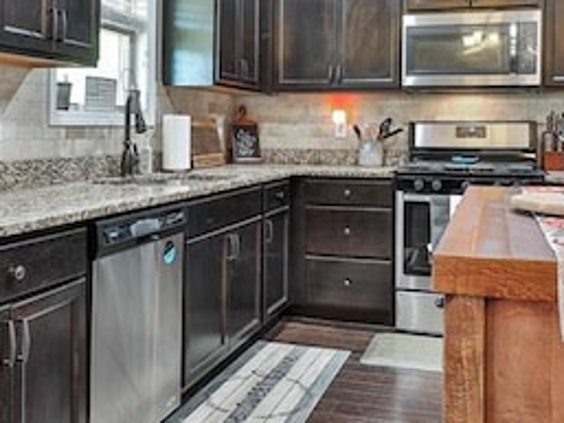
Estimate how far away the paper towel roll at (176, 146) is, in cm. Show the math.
Edges: (176, 113), (176, 172)
True span ≈ 33.5 cm
Span in the image = 172 - 113 = 59 px
Focal length ≈ 670 px
Depth = focal length × true span / span in the image = 670 × 33.5 / 59 = 380.4 cm
